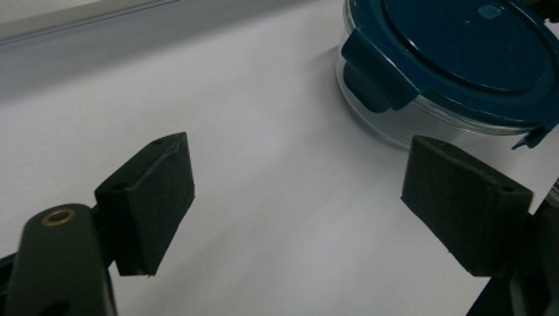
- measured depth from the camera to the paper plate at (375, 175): No paper plate visible
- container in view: Yes
